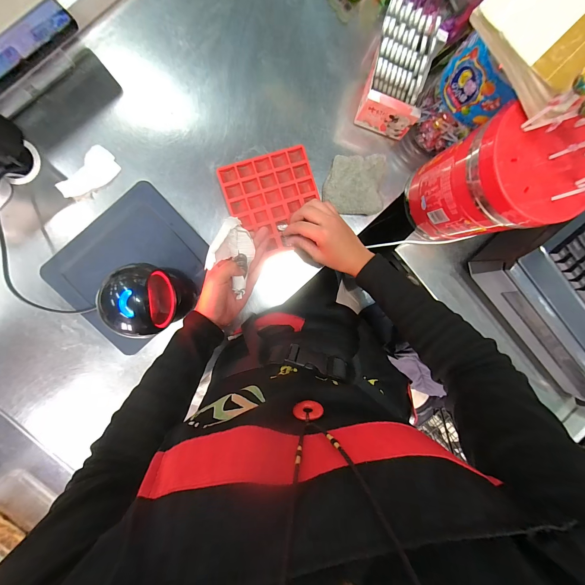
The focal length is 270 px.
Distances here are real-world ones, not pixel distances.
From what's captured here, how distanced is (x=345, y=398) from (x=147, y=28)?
62.5cm

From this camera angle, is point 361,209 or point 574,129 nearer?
point 574,129

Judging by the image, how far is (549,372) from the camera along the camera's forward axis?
530 millimetres

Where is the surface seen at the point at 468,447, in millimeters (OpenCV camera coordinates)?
(186, 164, 283)

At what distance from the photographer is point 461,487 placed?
0.572 feet

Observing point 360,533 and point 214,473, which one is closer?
point 360,533

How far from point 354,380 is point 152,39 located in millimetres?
602

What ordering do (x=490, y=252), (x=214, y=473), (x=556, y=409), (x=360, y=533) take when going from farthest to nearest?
(x=556, y=409), (x=490, y=252), (x=214, y=473), (x=360, y=533)

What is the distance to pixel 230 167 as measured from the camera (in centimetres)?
42.9

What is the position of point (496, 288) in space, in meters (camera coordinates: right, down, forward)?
(0.361, -0.006, 0.476)

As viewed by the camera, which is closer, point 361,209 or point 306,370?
point 306,370

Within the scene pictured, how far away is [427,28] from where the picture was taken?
14.96 inches

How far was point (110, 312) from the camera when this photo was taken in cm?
32.5

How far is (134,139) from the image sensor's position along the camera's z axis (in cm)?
43.4

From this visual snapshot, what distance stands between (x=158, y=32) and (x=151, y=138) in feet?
0.536

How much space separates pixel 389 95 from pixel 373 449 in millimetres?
466

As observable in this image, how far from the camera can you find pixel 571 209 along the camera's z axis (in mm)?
318

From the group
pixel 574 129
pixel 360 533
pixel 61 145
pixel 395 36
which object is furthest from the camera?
pixel 61 145

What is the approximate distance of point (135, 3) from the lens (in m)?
0.417

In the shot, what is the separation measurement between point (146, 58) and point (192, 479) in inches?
23.03

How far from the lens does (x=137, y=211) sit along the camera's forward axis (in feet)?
1.458

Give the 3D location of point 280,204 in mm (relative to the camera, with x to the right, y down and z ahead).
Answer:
(-21, -145, 443)

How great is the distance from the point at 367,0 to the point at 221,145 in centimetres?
36.4
